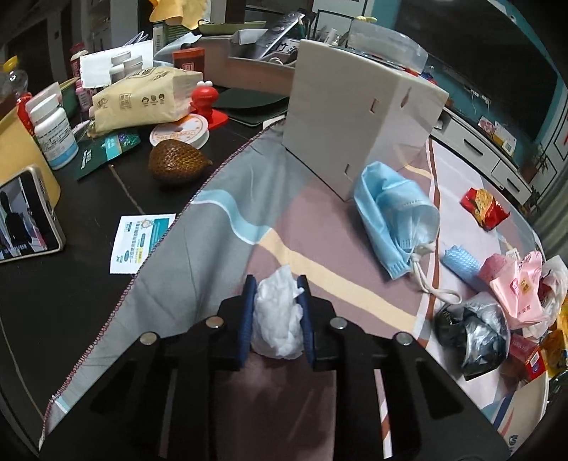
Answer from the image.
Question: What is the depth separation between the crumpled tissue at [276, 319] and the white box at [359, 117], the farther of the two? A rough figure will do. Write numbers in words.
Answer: four centimetres

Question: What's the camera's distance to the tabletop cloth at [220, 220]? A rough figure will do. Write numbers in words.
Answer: fourteen centimetres

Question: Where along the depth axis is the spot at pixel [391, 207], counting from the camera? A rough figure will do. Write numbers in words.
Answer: fourteen centimetres

